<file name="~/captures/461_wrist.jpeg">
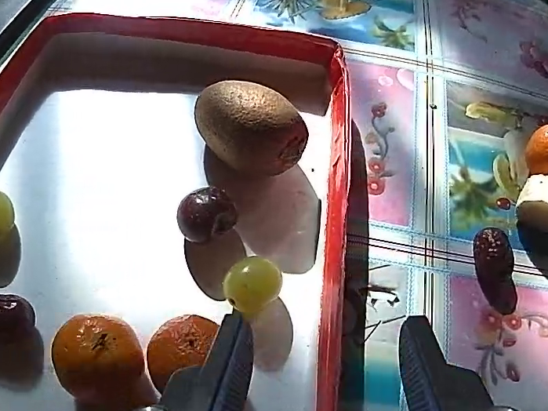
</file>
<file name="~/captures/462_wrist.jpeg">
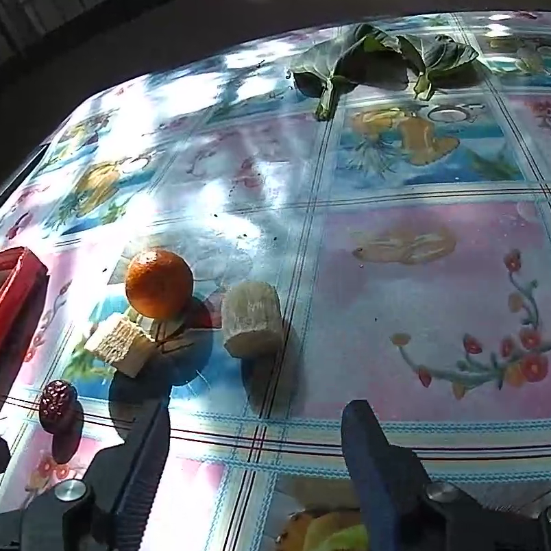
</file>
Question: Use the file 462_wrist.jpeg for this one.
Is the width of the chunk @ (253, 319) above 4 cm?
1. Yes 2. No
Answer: 2

